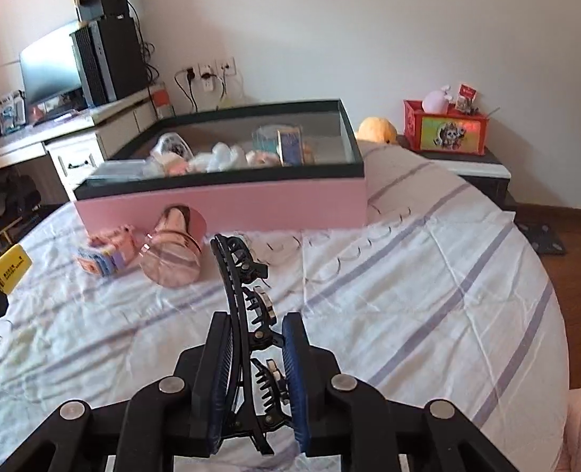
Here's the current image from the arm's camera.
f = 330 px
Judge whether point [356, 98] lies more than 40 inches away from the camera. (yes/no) yes
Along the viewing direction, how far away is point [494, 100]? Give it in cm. ~119 centimetres
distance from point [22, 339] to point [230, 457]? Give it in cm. ~19 centimetres
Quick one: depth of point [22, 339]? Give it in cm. ~18 centimetres
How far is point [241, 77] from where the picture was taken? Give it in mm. ~1326 millimetres
